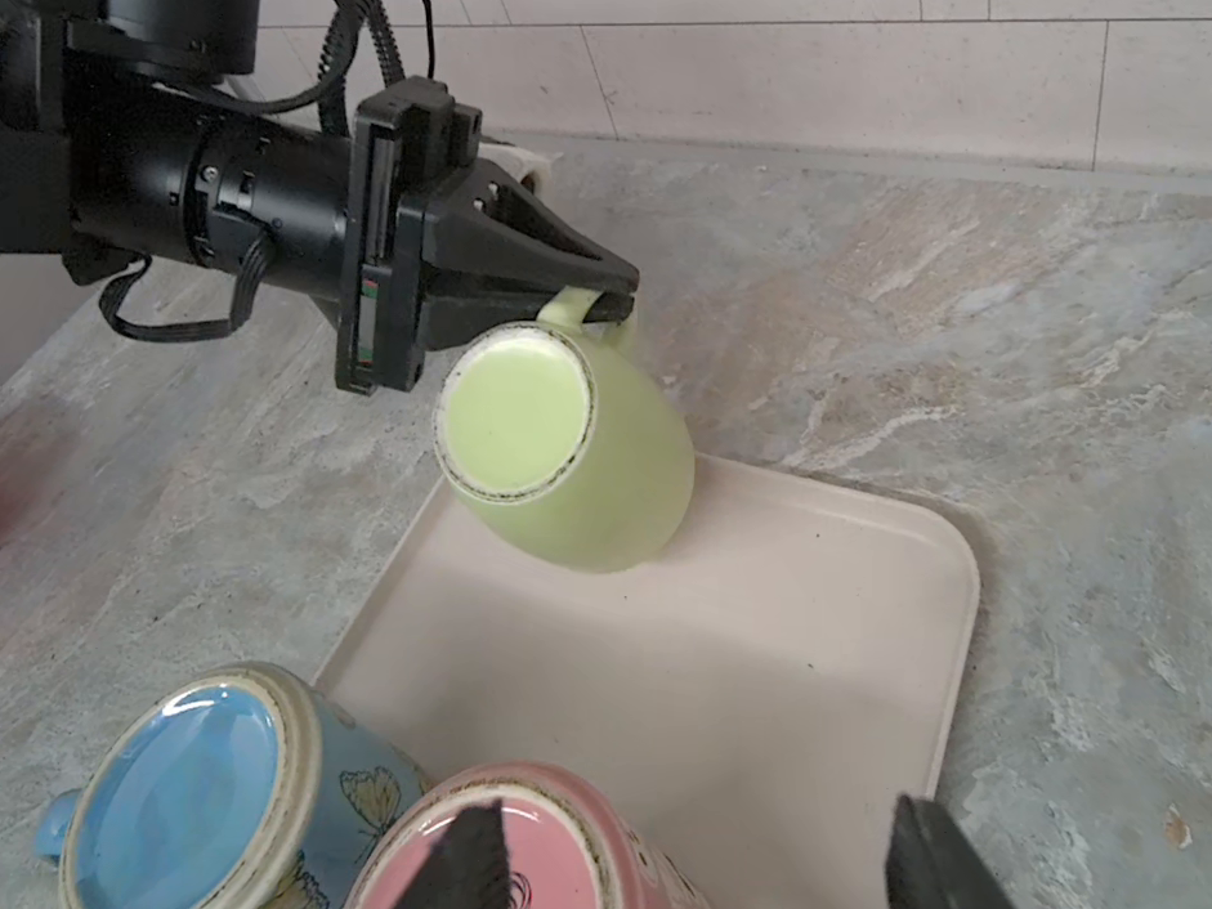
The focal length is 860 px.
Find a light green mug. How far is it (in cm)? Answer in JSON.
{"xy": [573, 447], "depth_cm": 30.1}
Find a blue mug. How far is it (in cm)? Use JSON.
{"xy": [188, 811], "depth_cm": 26.1}
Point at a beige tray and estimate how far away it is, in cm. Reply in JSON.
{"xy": [709, 703], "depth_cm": 36.0}
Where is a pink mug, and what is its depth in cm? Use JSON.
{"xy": [640, 892], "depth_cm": 22.5}
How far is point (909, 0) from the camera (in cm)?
48.8
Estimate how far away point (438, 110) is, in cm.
30.3
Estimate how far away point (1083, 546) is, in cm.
36.2
